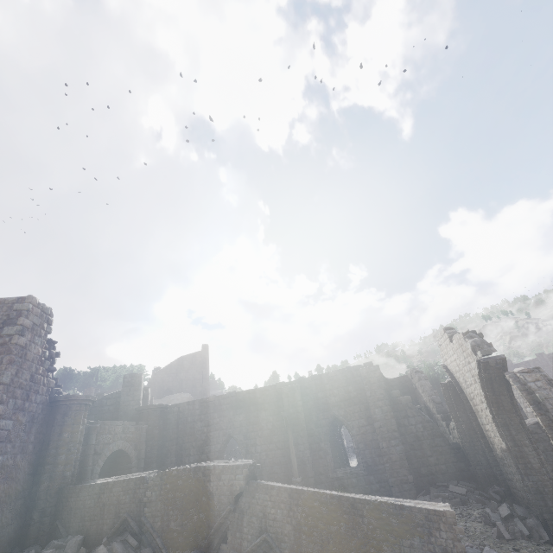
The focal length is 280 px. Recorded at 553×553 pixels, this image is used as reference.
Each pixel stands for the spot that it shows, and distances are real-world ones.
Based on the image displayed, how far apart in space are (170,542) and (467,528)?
11.0 metres

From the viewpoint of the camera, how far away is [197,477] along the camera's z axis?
1025 centimetres

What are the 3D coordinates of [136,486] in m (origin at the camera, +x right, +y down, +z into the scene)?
(-5.78, 8.63, 11.39)

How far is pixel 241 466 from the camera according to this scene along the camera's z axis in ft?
32.2

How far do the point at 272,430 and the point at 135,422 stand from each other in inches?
370

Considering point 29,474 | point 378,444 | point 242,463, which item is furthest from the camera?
point 378,444

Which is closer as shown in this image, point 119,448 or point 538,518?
point 538,518

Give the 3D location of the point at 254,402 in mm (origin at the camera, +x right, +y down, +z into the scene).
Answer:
(-1599, 9122, 20062)

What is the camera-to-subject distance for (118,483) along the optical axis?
38.5ft

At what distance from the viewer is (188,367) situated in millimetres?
54500

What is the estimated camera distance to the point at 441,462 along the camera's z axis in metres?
15.7

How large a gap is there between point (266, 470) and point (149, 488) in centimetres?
925

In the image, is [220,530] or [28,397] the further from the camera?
[28,397]

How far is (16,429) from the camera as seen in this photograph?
12.0m

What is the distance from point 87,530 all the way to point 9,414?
5.85 meters

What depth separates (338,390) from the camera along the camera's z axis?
61.9 ft

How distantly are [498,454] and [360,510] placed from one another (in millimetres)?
7851

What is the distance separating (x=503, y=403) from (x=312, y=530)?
838 cm

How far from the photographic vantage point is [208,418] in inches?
803

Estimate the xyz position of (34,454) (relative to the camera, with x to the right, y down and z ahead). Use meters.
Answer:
(-11.31, 8.29, 12.91)

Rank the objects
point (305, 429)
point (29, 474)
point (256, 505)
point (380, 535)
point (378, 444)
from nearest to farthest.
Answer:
point (380, 535), point (256, 505), point (29, 474), point (378, 444), point (305, 429)

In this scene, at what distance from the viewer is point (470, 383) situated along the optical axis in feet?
41.3

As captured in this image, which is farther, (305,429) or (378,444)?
(305,429)
